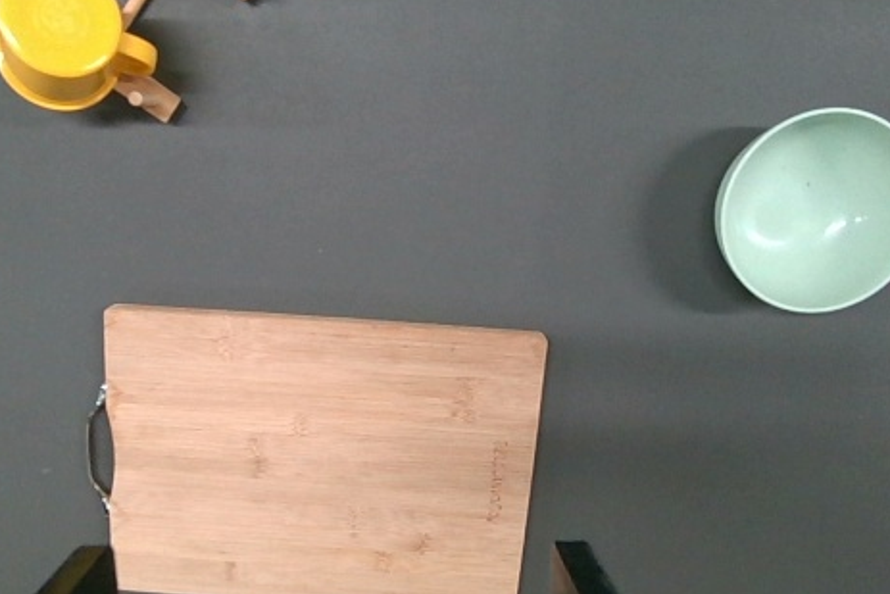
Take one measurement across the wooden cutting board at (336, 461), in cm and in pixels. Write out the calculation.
Physical size ≈ 32.6 cm
Endpoints: (114, 447), (532, 475)
Size in the image = √((532 − 114)² + (475 − 447)²) = 419 px
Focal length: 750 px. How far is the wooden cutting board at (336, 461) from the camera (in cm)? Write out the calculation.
Distance = focal length × physical size / size in the image = 750 × 32.6 / 419 = 58.4 cm
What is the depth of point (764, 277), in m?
0.52
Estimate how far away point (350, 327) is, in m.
0.55
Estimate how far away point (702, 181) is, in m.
0.53
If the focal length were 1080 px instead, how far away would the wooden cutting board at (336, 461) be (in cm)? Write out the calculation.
Distance = focal length × physical size / size in the image = 1080 × 32.6 / 419 = 84.0 cm
